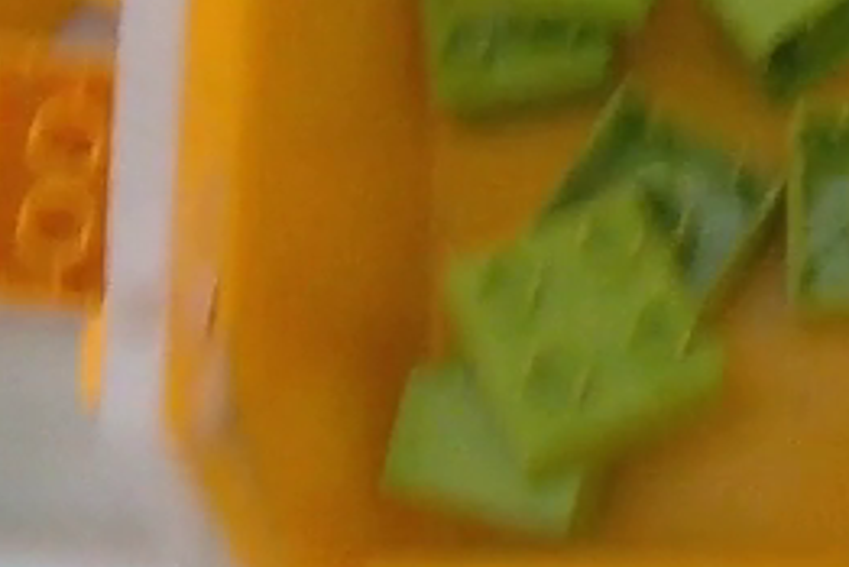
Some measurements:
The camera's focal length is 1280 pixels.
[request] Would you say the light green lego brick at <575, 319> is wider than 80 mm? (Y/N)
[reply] N
